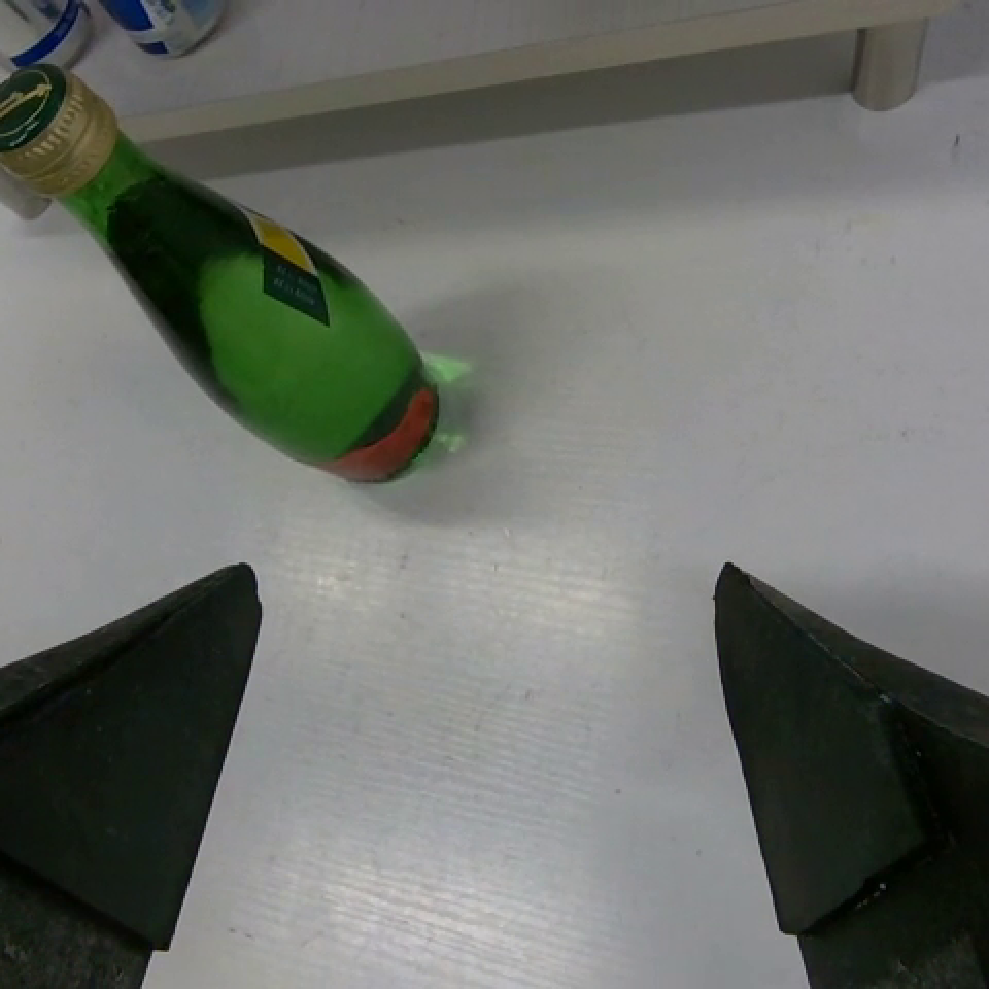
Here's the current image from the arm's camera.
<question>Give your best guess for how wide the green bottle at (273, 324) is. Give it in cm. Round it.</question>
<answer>4</answer>
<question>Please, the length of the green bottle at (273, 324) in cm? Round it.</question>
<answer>18</answer>
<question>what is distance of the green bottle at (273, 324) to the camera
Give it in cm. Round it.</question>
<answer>24</answer>
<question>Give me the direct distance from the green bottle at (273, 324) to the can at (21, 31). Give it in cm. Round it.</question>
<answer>26</answer>
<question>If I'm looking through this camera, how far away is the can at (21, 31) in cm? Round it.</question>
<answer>37</answer>
